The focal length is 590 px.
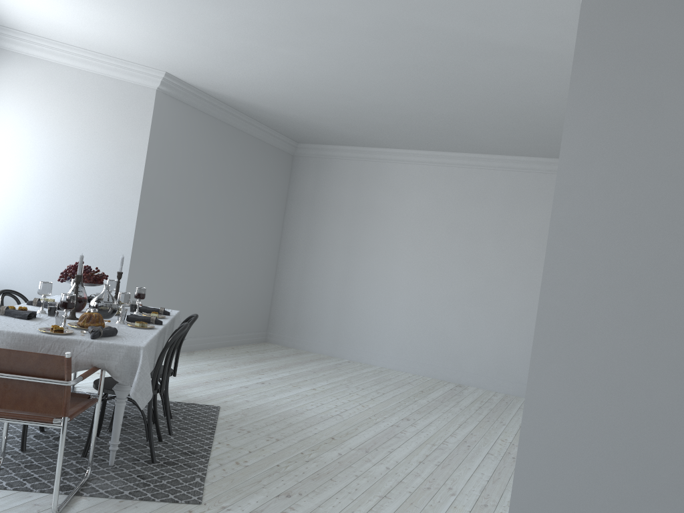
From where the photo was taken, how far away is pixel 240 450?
4.36m

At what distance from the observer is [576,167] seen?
6.61ft

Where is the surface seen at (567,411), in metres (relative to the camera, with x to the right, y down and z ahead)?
(0.75, 0.52, 1.97)

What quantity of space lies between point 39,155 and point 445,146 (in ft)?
17.1

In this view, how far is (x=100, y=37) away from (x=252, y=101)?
207cm

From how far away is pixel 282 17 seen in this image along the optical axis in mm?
4736

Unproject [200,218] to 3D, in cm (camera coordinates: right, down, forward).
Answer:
(-189, -51, 789)

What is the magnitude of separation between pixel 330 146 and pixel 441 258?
2559mm

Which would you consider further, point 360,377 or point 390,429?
point 360,377

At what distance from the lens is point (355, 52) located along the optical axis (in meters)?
5.27

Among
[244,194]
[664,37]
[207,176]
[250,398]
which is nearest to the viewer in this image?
[664,37]

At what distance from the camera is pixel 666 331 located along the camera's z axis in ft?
6.16

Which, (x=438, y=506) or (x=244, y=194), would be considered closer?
(x=438, y=506)

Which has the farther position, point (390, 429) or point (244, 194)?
point (244, 194)

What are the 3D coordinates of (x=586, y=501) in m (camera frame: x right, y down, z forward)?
(0.80, 0.80, 1.93)

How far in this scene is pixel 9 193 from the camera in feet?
20.4

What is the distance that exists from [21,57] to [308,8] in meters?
3.54

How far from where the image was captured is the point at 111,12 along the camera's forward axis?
5.17m

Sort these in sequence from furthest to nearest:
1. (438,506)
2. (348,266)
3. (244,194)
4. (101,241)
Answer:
(348,266) > (244,194) > (101,241) > (438,506)

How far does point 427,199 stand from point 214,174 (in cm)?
320

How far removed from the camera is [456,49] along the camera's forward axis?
4865mm

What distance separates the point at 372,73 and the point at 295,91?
1.31 metres

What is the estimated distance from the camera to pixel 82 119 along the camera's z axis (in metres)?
6.50
